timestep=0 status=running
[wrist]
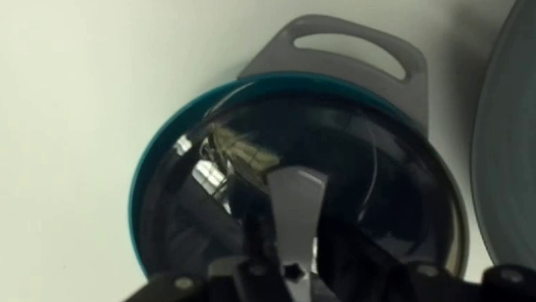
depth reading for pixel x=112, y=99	26 centimetres.
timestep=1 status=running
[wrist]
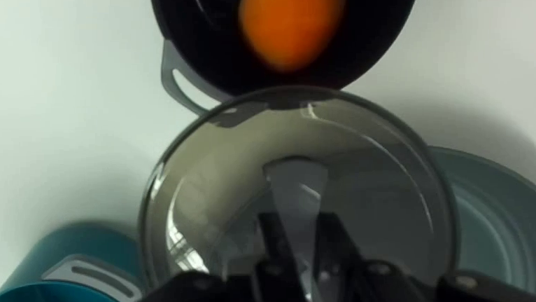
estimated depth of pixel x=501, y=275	37 centimetres.
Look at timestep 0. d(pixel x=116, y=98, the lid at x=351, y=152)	14 centimetres.
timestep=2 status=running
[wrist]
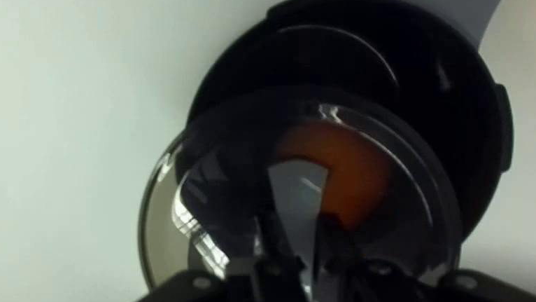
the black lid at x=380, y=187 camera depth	18 centimetres.
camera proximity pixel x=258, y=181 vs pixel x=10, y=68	Pixel x=258, y=181.
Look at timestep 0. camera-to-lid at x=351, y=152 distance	17 centimetres.
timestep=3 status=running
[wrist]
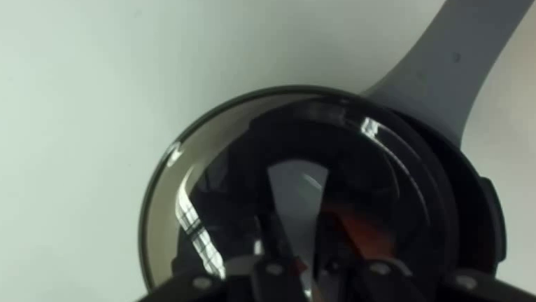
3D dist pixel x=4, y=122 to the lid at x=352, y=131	18 centimetres.
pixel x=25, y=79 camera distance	25 centimetres.
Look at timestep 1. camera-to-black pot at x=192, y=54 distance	24 centimetres.
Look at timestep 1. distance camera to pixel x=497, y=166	33 centimetres.
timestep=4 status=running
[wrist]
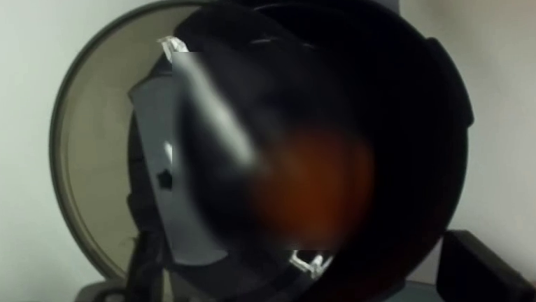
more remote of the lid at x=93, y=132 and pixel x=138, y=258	The lid at x=93, y=132.
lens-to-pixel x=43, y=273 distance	26 centimetres.
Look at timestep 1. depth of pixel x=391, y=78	33 centimetres.
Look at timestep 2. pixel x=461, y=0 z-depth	26 centimetres.
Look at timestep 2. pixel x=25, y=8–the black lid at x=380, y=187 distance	19 centimetres.
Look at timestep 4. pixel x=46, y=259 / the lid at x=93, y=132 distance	13 centimetres.
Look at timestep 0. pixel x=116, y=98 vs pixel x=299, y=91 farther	Pixel x=116, y=98.
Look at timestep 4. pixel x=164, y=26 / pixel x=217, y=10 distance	2 centimetres.
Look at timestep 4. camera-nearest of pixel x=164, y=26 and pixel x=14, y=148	Pixel x=164, y=26.
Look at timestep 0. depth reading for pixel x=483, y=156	23 centimetres.
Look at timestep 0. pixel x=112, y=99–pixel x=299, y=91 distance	13 centimetres.
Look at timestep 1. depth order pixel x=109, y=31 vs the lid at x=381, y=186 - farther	Pixel x=109, y=31.
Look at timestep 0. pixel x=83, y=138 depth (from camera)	27 centimetres.
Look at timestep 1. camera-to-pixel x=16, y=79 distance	32 centimetres.
